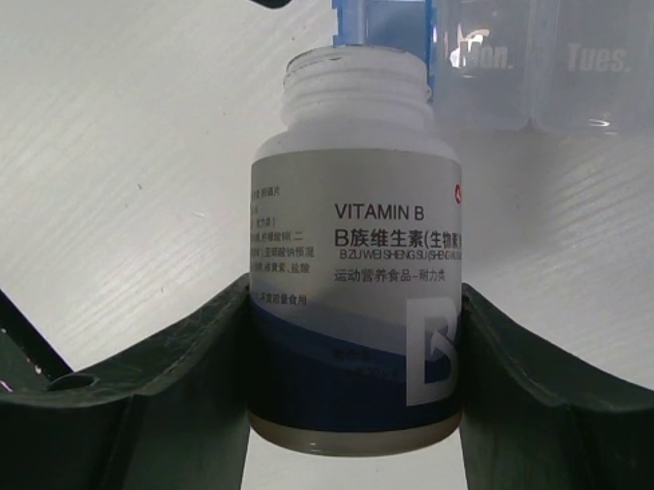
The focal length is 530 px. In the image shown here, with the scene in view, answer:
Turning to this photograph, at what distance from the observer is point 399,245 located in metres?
0.103

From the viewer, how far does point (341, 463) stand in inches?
9.74

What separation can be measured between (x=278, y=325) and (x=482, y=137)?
0.100 meters

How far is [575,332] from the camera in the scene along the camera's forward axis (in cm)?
18.4

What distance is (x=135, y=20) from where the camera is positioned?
0.190m

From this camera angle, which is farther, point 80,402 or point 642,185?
point 642,185

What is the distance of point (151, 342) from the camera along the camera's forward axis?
0.330ft

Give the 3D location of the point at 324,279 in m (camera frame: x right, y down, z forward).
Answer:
(0.000, 0.007, 0.103)

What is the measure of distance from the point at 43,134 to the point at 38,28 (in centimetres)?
4.2

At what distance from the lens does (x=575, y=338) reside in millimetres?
185

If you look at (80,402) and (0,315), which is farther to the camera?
(0,315)

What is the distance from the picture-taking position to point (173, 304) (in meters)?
0.240

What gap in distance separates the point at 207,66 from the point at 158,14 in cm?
2.5

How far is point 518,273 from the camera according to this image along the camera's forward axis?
0.599ft

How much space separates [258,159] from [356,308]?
0.040 meters

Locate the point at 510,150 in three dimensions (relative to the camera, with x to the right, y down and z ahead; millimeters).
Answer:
(60, -31, 166)

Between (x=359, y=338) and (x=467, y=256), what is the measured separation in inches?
3.79

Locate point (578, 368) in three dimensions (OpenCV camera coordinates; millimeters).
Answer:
(40, 20, 81)

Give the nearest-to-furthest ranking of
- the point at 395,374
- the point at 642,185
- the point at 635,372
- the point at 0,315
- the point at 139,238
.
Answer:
the point at 395,374, the point at 642,185, the point at 635,372, the point at 139,238, the point at 0,315

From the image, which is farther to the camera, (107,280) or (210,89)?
(107,280)

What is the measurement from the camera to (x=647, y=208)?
0.159 metres

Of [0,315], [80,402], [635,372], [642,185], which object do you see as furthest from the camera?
[0,315]
